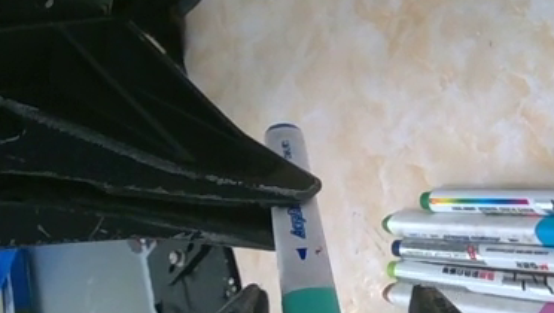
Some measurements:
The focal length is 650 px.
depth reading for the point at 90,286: 27.0 inches
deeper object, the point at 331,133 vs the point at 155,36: the point at 155,36
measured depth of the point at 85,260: 27.5 inches
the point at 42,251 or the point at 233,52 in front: the point at 233,52
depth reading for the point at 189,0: 21.5 inches
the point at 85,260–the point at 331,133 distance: 16.2 inches
